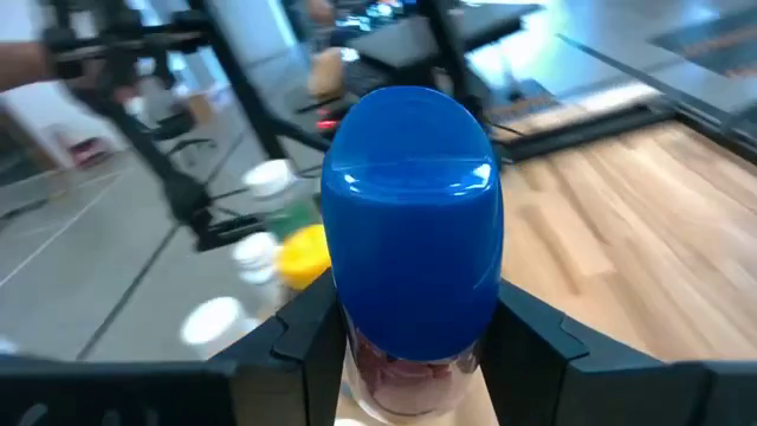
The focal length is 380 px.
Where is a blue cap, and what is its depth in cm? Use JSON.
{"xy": [413, 225], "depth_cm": 6.7}
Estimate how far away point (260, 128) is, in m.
0.707
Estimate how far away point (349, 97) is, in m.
1.165
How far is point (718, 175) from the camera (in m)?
0.558
